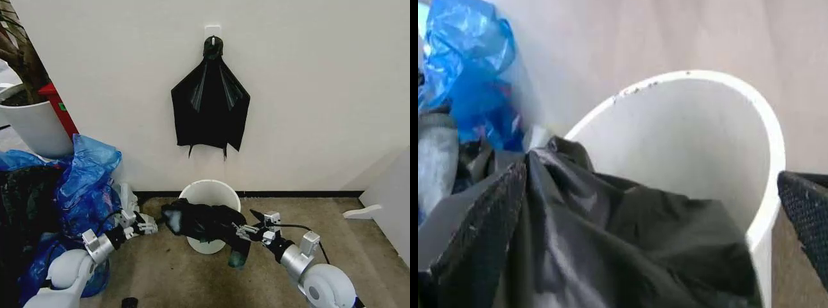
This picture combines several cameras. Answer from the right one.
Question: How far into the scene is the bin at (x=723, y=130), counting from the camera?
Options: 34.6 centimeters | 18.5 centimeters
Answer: 34.6 centimeters

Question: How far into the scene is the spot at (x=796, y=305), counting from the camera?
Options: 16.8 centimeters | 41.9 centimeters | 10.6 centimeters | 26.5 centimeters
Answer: 41.9 centimeters

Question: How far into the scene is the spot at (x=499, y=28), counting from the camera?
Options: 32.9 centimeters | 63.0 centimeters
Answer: 63.0 centimeters

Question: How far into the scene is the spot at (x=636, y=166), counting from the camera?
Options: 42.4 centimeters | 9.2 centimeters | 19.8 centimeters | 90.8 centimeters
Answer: 42.4 centimeters

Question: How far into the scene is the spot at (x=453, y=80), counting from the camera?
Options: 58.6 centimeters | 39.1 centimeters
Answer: 58.6 centimeters

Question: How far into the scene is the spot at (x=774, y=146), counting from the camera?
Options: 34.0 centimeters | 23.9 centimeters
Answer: 23.9 centimeters

